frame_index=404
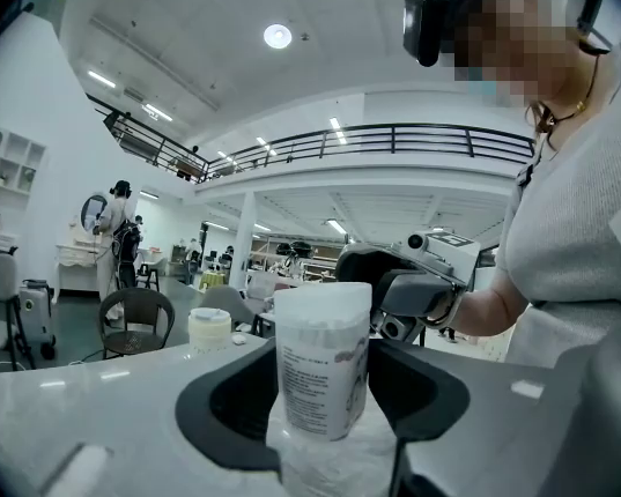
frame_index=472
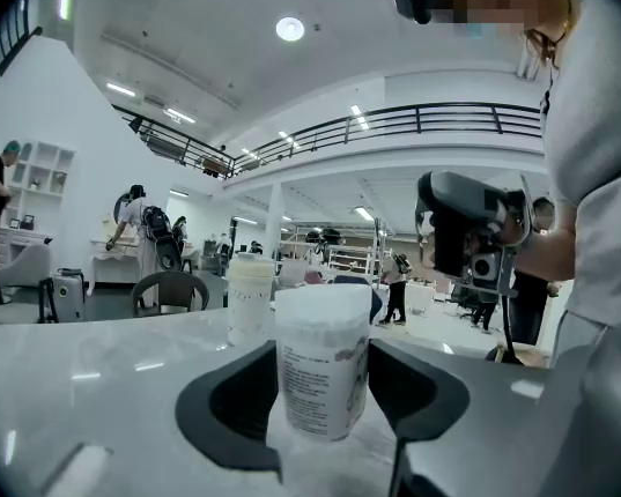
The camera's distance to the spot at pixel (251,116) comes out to 4.96 m.
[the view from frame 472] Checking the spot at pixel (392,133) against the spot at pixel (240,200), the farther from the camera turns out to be the spot at pixel (240,200).
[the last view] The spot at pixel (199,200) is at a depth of 4.95 m.
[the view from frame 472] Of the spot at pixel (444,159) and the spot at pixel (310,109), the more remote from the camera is the spot at pixel (310,109).
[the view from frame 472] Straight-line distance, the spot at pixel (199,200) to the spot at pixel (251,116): 3.24 m.
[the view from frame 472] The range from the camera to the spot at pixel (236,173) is 5.09 m.
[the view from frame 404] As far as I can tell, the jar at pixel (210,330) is 0.29 m from the camera.
